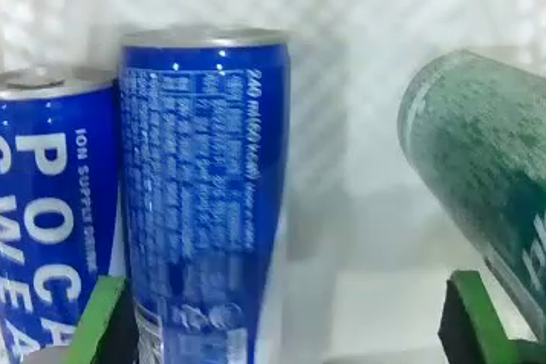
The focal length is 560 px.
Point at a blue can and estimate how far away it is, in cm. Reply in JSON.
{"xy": [204, 89], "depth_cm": 13.6}
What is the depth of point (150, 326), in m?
0.156
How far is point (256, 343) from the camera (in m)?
0.156
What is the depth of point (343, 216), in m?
0.205
